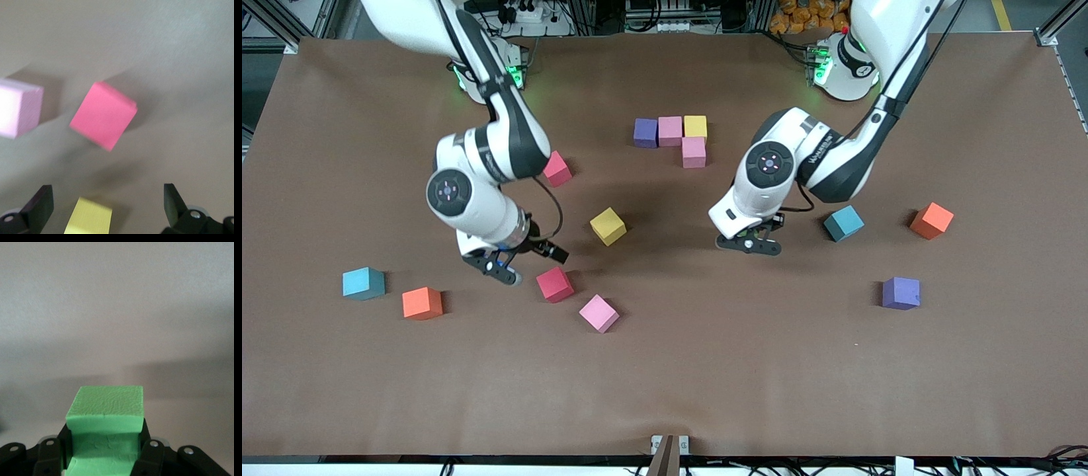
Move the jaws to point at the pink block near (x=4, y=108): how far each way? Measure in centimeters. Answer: Left 12.9 centimetres, then up 6.4 centimetres
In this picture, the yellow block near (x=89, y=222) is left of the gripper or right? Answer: Left
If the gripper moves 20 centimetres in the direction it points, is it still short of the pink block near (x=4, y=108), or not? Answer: No
